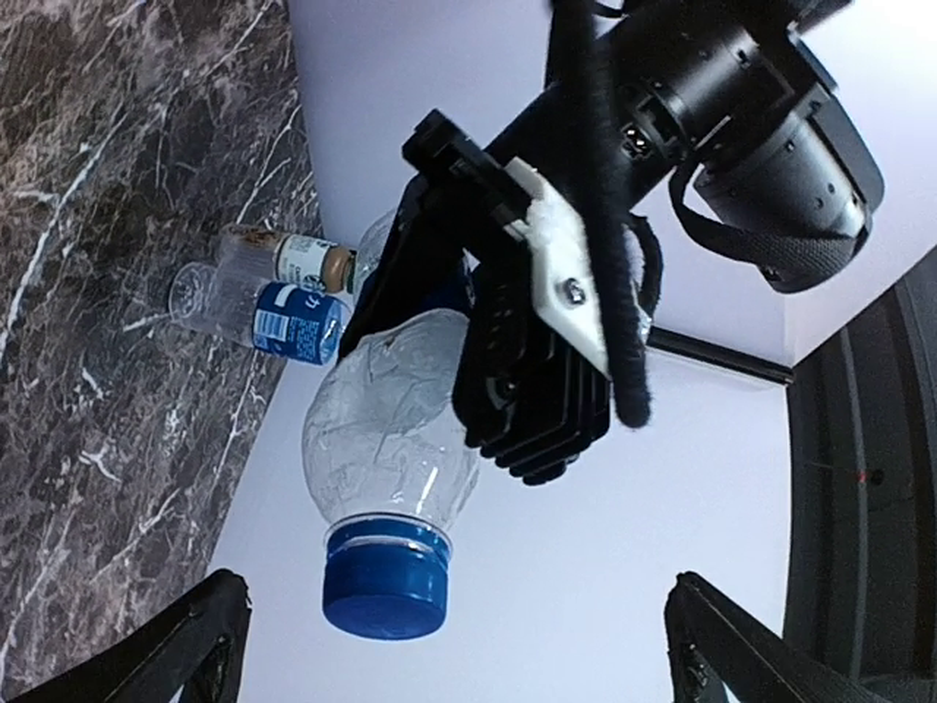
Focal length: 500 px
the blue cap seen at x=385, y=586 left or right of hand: left
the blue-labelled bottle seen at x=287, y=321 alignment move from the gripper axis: left by 143 millimeters, down by 64 millimeters
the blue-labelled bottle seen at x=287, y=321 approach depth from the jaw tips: 316 millimeters
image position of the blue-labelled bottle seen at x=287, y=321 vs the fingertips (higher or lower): higher
